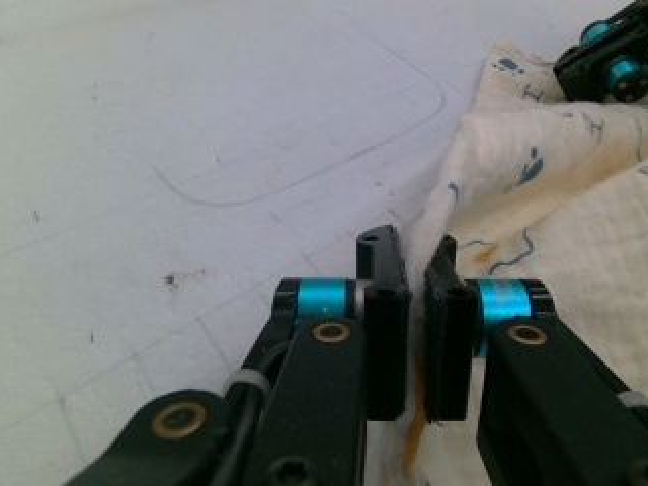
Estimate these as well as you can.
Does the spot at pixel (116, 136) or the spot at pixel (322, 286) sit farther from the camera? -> spot at pixel (116, 136)
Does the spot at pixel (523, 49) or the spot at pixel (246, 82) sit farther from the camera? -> spot at pixel (523, 49)
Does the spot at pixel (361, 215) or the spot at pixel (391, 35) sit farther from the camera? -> spot at pixel (391, 35)
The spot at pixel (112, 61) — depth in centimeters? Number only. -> 22.7
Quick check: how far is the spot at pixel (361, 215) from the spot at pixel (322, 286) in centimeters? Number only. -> 8.5
